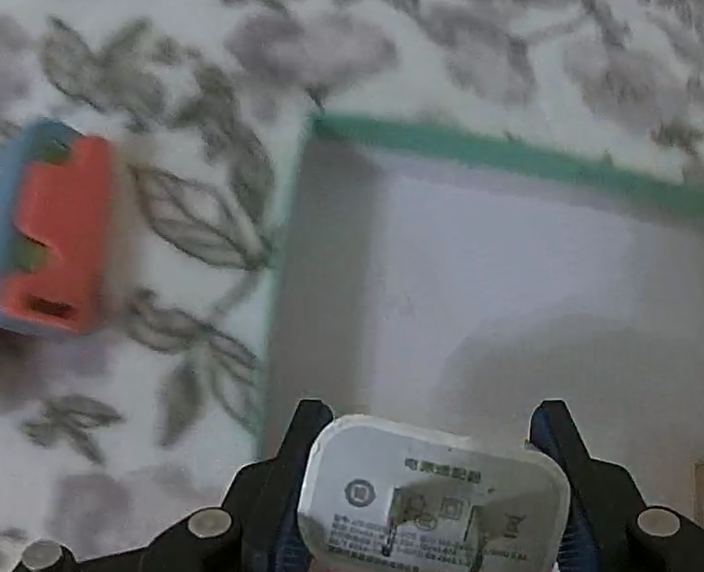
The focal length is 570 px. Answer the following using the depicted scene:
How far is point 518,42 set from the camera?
24.9cm

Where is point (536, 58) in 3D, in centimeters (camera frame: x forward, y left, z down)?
(24.7, -8.6, -11.0)

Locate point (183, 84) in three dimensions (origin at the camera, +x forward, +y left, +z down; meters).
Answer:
(0.213, 0.069, -0.079)

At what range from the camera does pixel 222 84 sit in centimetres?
21.5

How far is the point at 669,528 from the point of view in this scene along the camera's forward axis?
6.8 centimetres

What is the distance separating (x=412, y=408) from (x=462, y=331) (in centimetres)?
3.2

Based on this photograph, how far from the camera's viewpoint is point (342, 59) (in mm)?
228

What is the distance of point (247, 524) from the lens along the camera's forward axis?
79 mm

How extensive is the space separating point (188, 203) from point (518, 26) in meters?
0.18

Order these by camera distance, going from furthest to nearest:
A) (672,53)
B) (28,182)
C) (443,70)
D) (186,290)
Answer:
1. (672,53)
2. (443,70)
3. (186,290)
4. (28,182)

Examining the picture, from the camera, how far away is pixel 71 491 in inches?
6.27

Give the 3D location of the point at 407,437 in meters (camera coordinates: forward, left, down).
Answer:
(0.084, -0.008, 0.023)

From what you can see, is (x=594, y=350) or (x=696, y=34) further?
(x=696, y=34)

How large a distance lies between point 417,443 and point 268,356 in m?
0.10

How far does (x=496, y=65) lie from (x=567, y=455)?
201mm

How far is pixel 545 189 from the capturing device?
0.21m

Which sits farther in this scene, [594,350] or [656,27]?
[656,27]

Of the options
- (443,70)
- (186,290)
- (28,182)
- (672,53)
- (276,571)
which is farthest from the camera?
(672,53)

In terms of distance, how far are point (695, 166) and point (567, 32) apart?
0.312 feet

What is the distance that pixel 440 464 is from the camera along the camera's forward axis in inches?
3.25

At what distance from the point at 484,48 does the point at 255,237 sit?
0.458 ft

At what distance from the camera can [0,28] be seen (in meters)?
0.21
